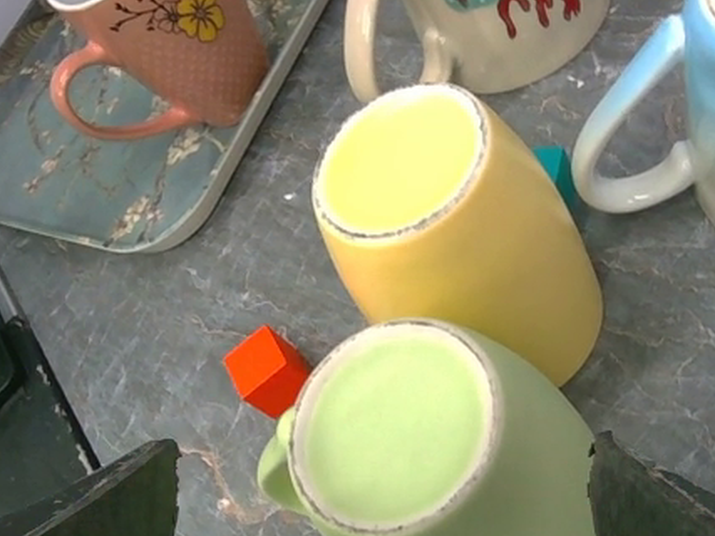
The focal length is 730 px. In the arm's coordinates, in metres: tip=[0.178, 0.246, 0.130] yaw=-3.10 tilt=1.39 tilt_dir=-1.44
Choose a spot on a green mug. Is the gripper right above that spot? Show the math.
Green mug: at (426, 458)
Where the gripper would land: (417, 482)
Gap right in the image ≈ 0.002 m
Gap up in the image ≈ 0.005 m
Image right, in the arm's axes = (cos(yaw), sin(yaw)) = (cos(-3.10), sin(-3.10)) = (-0.999, -0.042)
Image up, in the arm's axes = (-sin(yaw), cos(yaw)) = (0.042, -0.999)
Move = gap right · image right + gap up · image up = 0.002 · (-0.999, -0.042) + 0.005 · (0.042, -0.999) = (-0.002, -0.005) m
Target = tip + move = (0.178, 0.246) + (-0.002, -0.005) = (0.176, 0.241) m
Distance to move = √((-0.002)² + (-0.005)²) = 0.005 m
Lined up (within 0.02 m)? 0.005 < 0.02, so yes
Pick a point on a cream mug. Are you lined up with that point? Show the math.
Cream mug: at (504, 19)
Where the gripper would land: (417, 482)
Gap right in the image ≈ 0.019 m
Gap up in the image ≈ 0.221 m
Image right, in the arm's axes = (cos(yaw), sin(yaw)) = (cos(-3.10), sin(-3.10)) = (-0.999, -0.042)
Image up, in the arm's axes = (-sin(yaw), cos(yaw)) = (0.042, -0.999)
Move = gap right · image right + gap up · image up = 0.019 · (-0.999, -0.042) + 0.221 · (0.042, -0.999) = (-0.010, -0.222) m
Target = tip + move = (0.178, 0.246) + (-0.010, -0.222) = (0.168, 0.024) m
Distance to move = √((-0.010)² + (-0.222)²) = 0.222 m
Lined up (within 0.02 m)? 0.222 ≥ 0.02, so no
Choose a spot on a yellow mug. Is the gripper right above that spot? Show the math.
Yellow mug: at (454, 245)
Where the gripper would land: (417, 482)
Gap right in the image ≈ 0.009 m
Gap up in the image ≈ 0.069 m
Image right, in the arm's axes = (cos(yaw), sin(yaw)) = (cos(-3.10), sin(-3.10)) = (-0.999, -0.042)
Image up, in the arm's axes = (-sin(yaw), cos(yaw)) = (0.042, -0.999)
Move = gap right · image right + gap up · image up = 0.009 · (-0.999, -0.042) + 0.069 · (0.042, -0.999) = (-0.006, -0.069) m
Target = tip + move = (0.178, 0.246) + (-0.006, -0.069) = (0.172, 0.177) m
Distance to move = √((-0.006)² + (-0.069)²) = 0.069 m
Lined up (within 0.02 m)? 0.069 ≥ 0.02, so no
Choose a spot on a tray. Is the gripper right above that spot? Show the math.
Tray: at (109, 195)
Where the gripper would land: (417, 482)
Gap right in the image ≈ -0.236 m
Gap up in the image ≈ 0.243 m
Image right, in the arm's axes = (cos(yaw), sin(yaw)) = (cos(-3.10), sin(-3.10)) = (-0.999, -0.042)
Image up, in the arm's axes = (-sin(yaw), cos(yaw)) = (0.042, -0.999)
Move = gap right · image right + gap up · image up = -0.236 · (-0.999, -0.042) + 0.243 · (0.042, -0.999) = (0.246, -0.233) m
Target = tip + move = (0.178, 0.246) + (0.246, -0.233) = (0.424, 0.013) m
Distance to move = √(0.246² + (-0.233)²) = 0.339 m
Lined up (within 0.02 m)? 0.339 ≥ 0.02, so no
